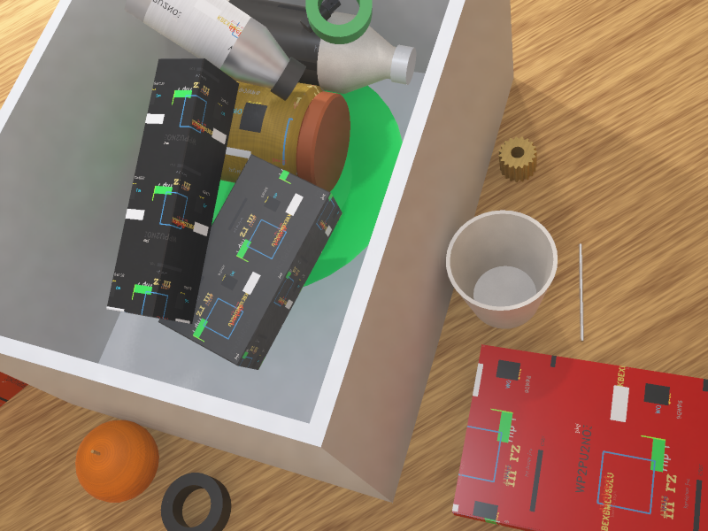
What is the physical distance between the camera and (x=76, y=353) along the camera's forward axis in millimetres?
664

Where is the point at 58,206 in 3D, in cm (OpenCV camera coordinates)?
(-23.0, -4.6, 60.7)

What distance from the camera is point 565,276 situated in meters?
0.639

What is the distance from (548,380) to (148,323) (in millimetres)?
353

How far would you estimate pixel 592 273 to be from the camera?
63.5cm

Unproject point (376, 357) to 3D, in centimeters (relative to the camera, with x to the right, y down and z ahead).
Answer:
(1.4, 5.5, 46.7)

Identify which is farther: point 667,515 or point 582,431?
point 582,431

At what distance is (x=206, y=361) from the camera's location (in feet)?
2.211

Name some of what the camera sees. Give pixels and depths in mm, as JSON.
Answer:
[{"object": "jar", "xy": [289, 133], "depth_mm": 585}]

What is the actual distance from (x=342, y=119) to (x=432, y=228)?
0.478 feet

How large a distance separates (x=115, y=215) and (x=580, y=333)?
1.322ft

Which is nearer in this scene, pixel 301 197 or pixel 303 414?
pixel 301 197

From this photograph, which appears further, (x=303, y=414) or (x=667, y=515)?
(x=303, y=414)

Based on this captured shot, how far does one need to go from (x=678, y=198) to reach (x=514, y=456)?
25.8 cm

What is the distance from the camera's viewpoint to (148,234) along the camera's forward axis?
506 mm

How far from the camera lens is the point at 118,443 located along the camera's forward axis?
23.70 inches

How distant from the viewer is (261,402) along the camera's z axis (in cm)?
64.8

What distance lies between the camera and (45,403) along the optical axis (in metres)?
0.695
